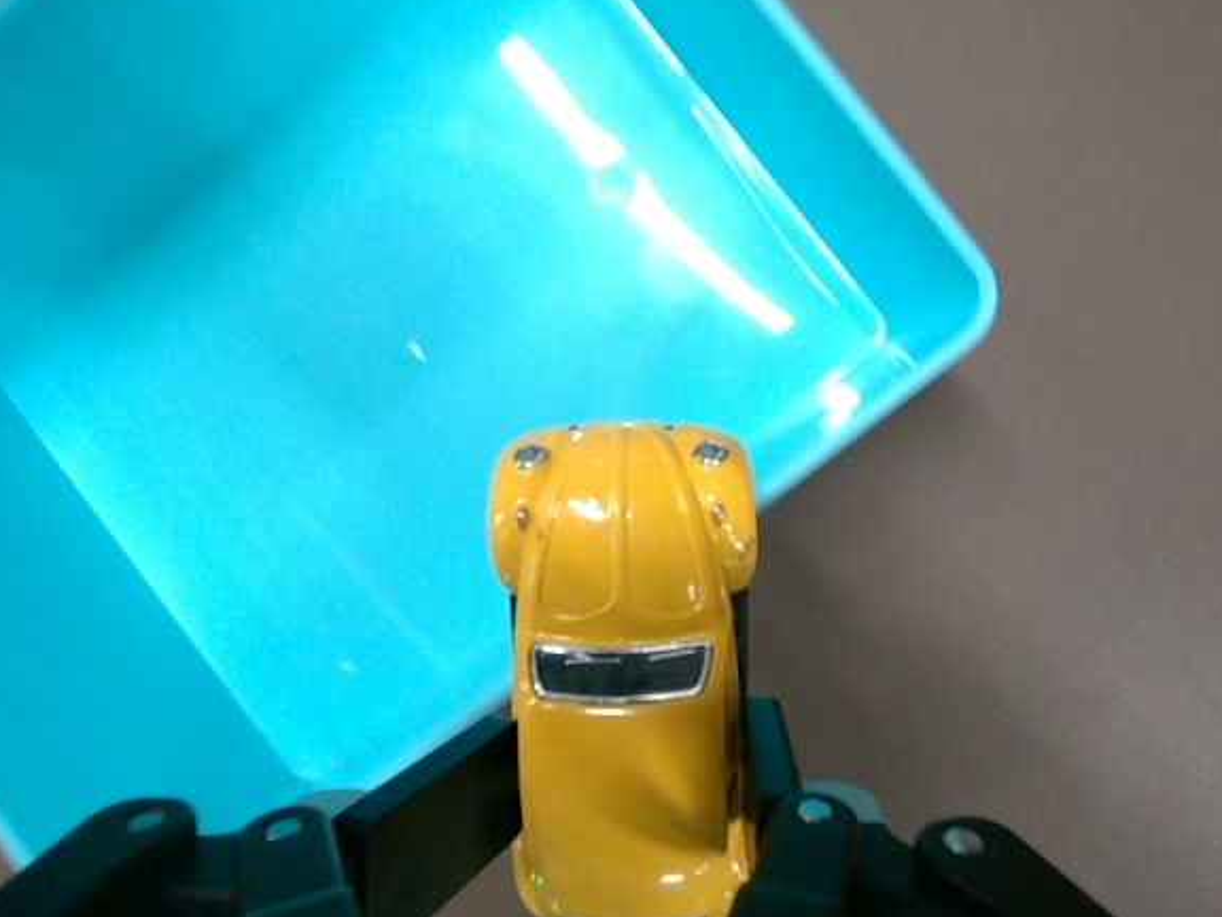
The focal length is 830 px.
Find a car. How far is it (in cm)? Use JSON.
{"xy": [620, 518], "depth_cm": 13.9}
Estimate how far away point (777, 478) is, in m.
0.218
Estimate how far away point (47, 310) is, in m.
0.327
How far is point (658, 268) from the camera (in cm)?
31.2
